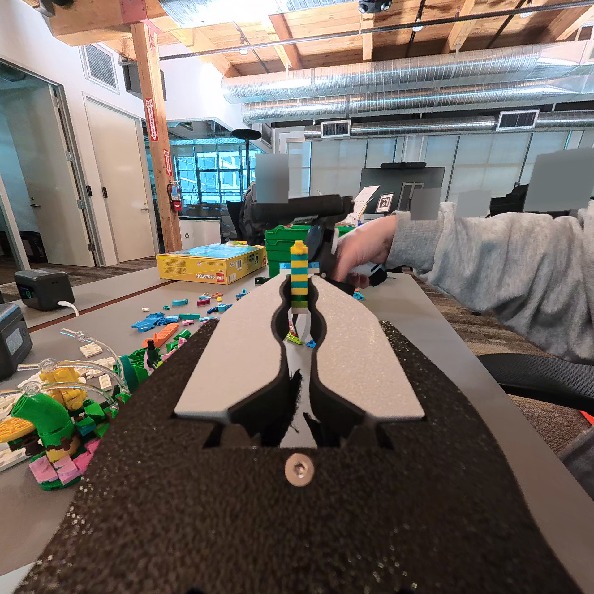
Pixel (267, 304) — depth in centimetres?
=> 10.3 centimetres
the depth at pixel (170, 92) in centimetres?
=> 424.7 centimetres
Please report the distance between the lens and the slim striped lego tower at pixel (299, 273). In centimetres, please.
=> 11.8 centimetres
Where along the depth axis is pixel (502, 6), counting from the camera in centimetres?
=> 319.4 centimetres
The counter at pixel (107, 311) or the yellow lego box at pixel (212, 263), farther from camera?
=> the yellow lego box
